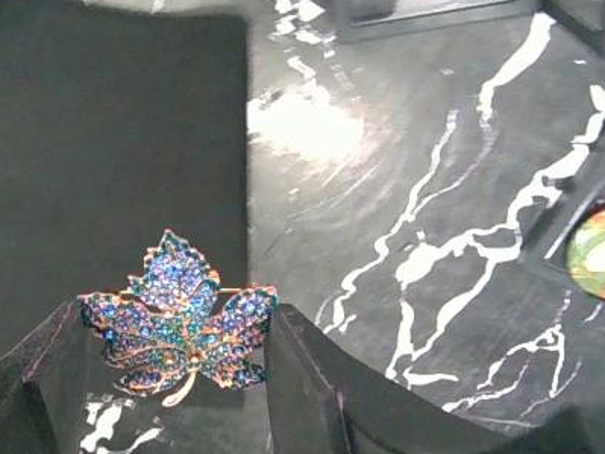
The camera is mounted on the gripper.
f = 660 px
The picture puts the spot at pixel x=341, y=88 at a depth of 26.2 centimeters.
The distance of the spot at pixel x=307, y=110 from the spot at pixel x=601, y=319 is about 16.2 centimeters.
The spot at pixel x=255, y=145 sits 27.2 centimeters from the camera.
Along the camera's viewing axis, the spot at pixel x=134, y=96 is 25.9 centimeters out.
